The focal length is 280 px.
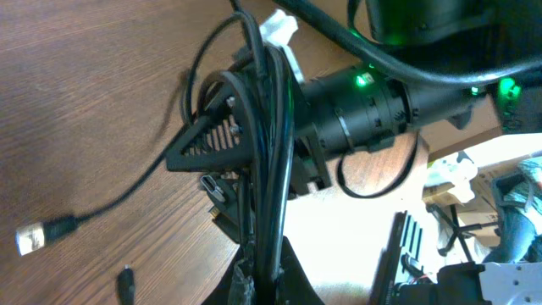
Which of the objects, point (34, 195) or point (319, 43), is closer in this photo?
point (34, 195)

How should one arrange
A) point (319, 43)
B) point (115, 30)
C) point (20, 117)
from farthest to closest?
point (319, 43)
point (115, 30)
point (20, 117)

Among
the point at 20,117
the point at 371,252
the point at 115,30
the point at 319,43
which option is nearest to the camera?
the point at 20,117

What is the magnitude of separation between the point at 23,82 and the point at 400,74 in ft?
1.227

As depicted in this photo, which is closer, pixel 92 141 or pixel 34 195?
pixel 34 195

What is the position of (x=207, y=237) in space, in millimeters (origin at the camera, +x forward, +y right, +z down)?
(339, -80, 104)

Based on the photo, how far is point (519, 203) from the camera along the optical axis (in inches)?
81.78

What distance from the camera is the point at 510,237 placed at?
6.473ft

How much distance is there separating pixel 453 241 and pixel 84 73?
9.871 ft

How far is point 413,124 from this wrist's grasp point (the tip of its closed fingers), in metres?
0.130

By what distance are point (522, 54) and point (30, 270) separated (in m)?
0.382

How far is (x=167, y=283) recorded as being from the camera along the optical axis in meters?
0.294

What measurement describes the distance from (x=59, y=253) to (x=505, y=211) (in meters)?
2.779

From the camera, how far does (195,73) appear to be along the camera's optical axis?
0.436 m

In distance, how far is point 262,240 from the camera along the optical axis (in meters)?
0.077

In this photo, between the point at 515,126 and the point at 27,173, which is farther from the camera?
the point at 27,173

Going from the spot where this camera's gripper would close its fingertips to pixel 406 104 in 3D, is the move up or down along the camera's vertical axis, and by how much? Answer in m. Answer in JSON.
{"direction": "up", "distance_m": 0.063}

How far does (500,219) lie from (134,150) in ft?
8.893

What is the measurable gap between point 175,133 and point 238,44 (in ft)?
0.816

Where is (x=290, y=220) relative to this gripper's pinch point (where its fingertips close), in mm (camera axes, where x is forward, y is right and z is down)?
(328, 31, 70)

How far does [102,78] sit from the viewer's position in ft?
1.142

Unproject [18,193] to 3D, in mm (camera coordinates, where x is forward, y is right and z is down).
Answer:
(256, -238, 38)

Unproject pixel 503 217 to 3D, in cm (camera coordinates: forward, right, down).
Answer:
(210.4, 179.5, 49.7)

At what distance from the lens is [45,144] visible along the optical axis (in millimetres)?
284

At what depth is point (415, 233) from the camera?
564 mm

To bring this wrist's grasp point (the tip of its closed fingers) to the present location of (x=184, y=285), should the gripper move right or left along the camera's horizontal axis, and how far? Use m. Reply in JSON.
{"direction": "left", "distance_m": 0.096}

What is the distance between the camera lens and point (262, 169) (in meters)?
0.088
